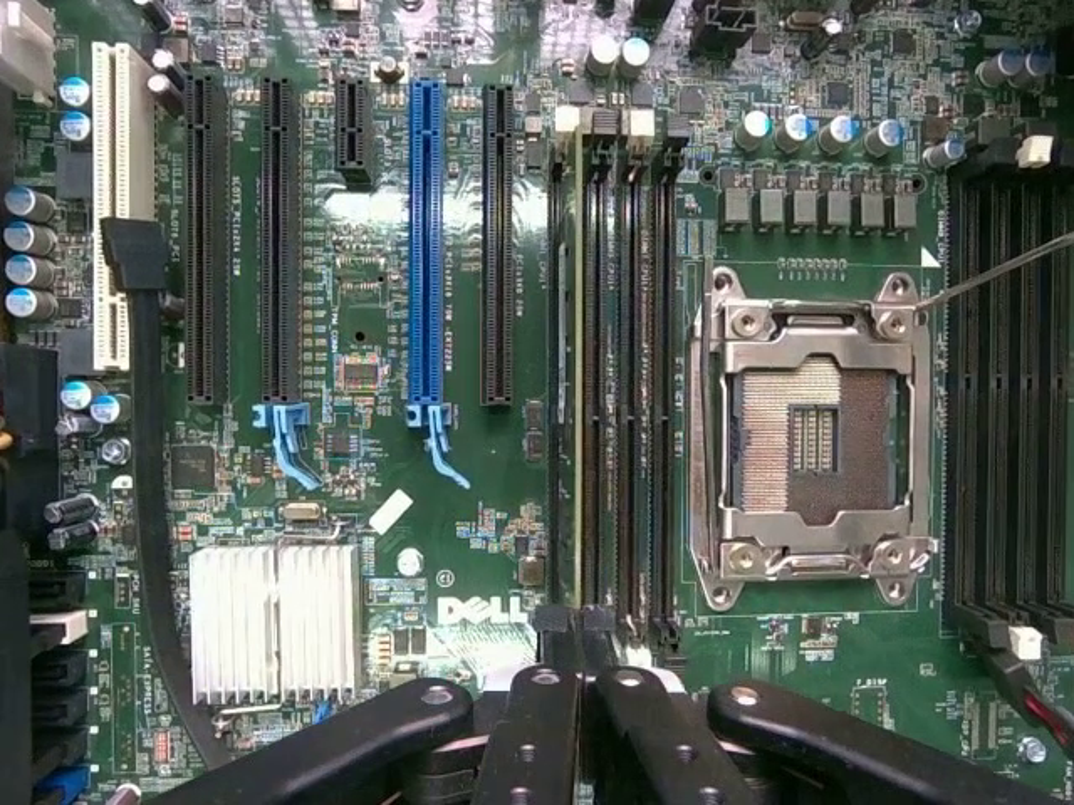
The processor socket at pixel (811, 426), compared to the motherboard at pixel (542, 297), appears on the right side in the image.
Toward the white heatsink at pixel (319, 574), the processor socket at pixel (811, 426) must move in the image in this vertical direction: down.
Measured against the motherboard at pixel (542, 297), the white heatsink at pixel (319, 574) falls to the left in the image.
Sliding the motherboard at pixel (542, 297) over to the white heatsink at pixel (319, 574) would move it in the image in this vertical direction: down.
